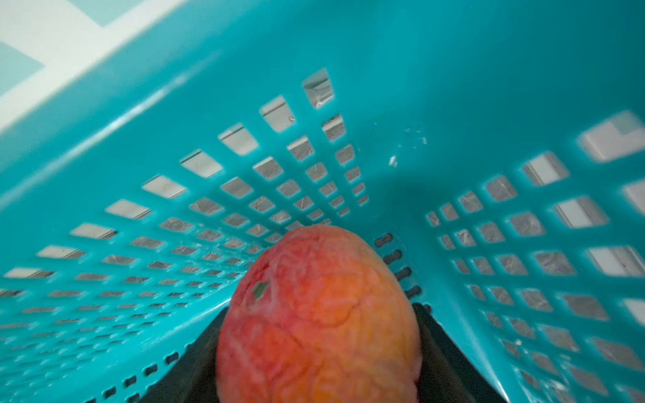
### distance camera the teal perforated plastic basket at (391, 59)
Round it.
~5 centimeters

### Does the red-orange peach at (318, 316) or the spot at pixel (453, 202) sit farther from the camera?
The spot at pixel (453, 202)

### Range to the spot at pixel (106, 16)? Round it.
~10 centimeters

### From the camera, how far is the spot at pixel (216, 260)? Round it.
~10 centimeters

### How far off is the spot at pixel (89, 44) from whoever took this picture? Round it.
~11 centimeters

